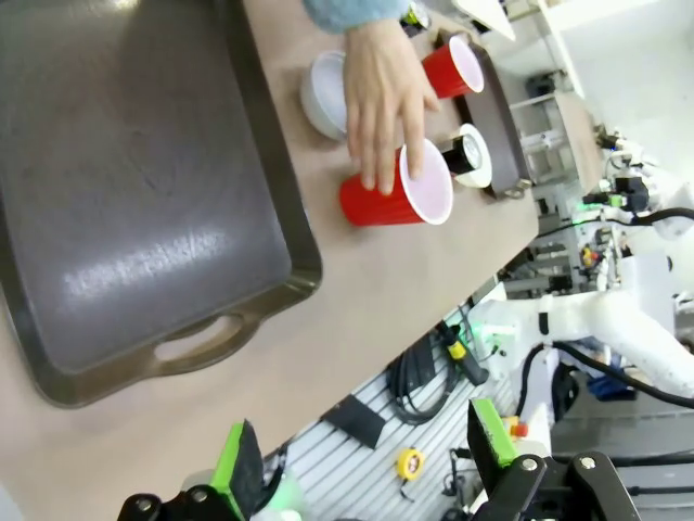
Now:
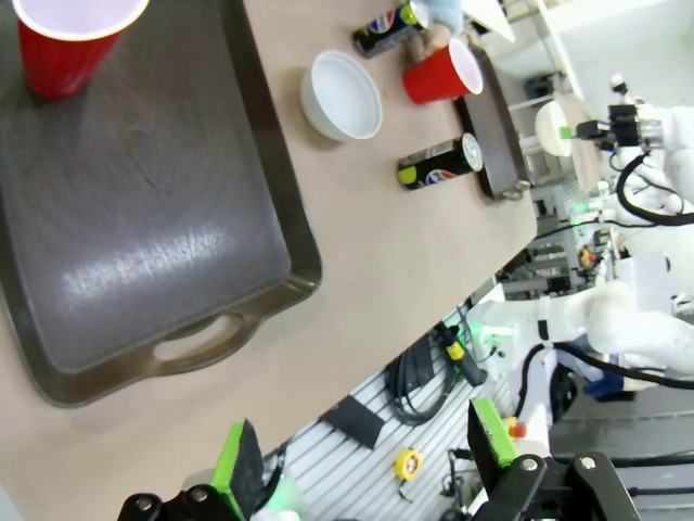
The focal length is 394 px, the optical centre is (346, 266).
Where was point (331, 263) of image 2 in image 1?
[331, 262]
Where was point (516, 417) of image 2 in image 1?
[518, 416]
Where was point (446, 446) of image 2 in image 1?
[447, 446]
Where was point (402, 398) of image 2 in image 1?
[404, 398]
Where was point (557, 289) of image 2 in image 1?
[559, 288]
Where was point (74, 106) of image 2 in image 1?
[73, 108]
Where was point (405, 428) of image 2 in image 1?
[406, 427]
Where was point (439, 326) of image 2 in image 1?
[440, 325]
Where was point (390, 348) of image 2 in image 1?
[391, 348]
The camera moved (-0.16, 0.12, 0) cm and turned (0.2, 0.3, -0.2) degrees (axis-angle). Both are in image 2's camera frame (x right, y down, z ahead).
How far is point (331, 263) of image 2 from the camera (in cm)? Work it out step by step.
Match in image 1: (331, 262)
Lens distortion: small
Corrected for the turn = (331, 262) rotated by (-0.2, -0.3, 0.2) degrees = (329, 263)
Shift in x = 329 − 331 = -2 px, too small to triangulate
Estimated depth ≈ 43.8 cm
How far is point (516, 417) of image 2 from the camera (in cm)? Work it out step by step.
Match in image 1: (518, 416)
Lens distortion: too large to triangulate
Estimated depth ≈ 102.1 cm
